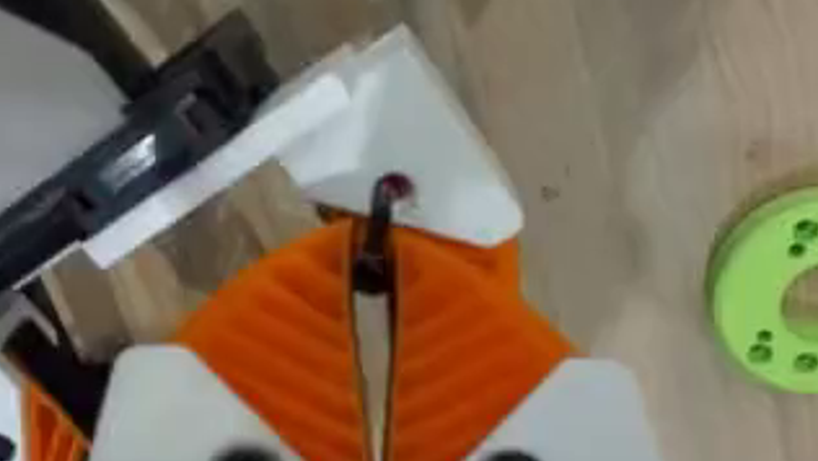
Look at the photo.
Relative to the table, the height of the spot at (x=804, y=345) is 0.02 m.
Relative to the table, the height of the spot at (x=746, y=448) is 0.00 m.
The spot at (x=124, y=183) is 0.19 m above the table.
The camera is 0.38 m above the table.
